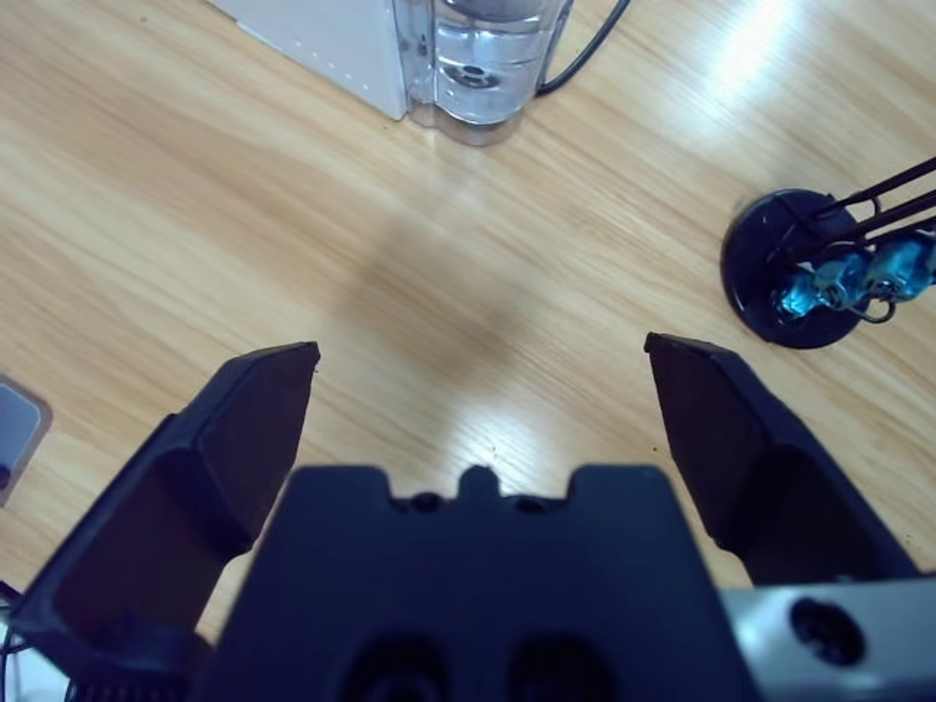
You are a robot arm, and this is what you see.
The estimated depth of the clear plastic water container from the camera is 22.2 centimetres.
